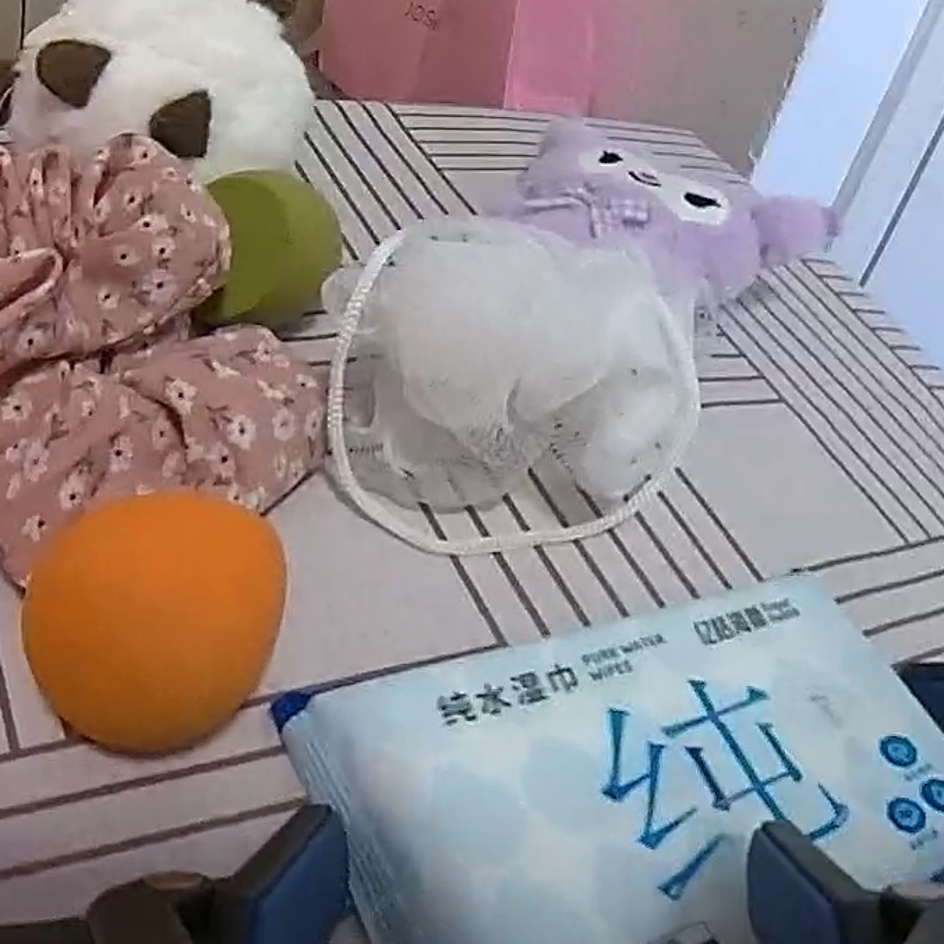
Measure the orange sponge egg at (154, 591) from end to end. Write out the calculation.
Physical span ~ 4.2 cm
Edge pixels: (154, 492), (154, 756)
Span in the image = 756 - 492 = 264 px
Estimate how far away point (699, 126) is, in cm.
64.9
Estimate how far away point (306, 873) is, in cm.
12.9
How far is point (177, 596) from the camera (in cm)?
15.2
